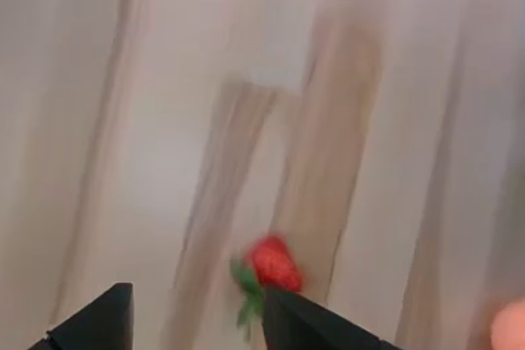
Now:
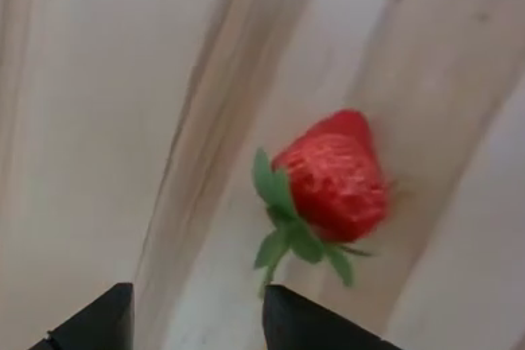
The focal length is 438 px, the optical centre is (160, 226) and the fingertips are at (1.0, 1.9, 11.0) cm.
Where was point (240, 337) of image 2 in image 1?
out of view
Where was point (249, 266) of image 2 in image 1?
[234, 327]
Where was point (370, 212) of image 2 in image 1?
[295, 282]
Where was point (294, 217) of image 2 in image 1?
[257, 289]
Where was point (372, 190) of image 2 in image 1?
[294, 272]
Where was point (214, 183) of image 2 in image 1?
[204, 288]
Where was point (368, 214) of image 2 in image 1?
[294, 283]
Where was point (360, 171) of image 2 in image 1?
[286, 262]
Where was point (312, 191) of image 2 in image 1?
[266, 273]
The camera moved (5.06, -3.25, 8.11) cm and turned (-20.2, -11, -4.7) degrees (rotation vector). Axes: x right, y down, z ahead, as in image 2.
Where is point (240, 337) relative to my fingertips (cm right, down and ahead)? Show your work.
In image 1: out of view, so can't triangulate
Depth ~ 15.6 cm
Right of the camera = (x - centre x) * depth / focal length = (240 - 160) * 15.6 / 438 = 2.8 cm
Down from the camera = (y - centre y) * depth / focal length = (337 - 226) * 15.6 / 438 = 4.0 cm
From the fingertips = (right, down, depth) - fingertips = (2.8, 4.0, 15.6) - (1.0, 1.9, 11.0) = (1.8, 2.1, 4.6) cm
Between the fingers? no
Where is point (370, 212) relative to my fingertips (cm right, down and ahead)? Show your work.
In image 1: (295, 282)
Lens distortion: small
Corrected for the turn = (295, 282) rotated by (20.2, 11, 4.7) degrees = (398, 139)
Shift in y = 139 - 212 = -73 px
Pixels from centre = 139 - 226 = -87 px
Depth = (focal length * move down - pixels from centre * move ahead) / shift = (438 * (-3.25) - (-87) * 8.11) / (-73) = (-1423.5 - (-705.57)) / (-73) = -717.93 / (-73) = 9.8 cm
Right of the camera = (x - centre x) * depth / focal length = (370 - 160) * 9.8 / 438 = 4.7 cm
Down from the camera = (y - centre y) * depth / focal length = (212 - 226) * 9.8 / 438 = -0.3 cm
From the fingertips = (right, down, depth) - fingertips = (4.7, -0.3, 9.8) - (1.0, 1.9, 11.0) = (3.7, -2.2, -1.2) cm
Between the fingers? no
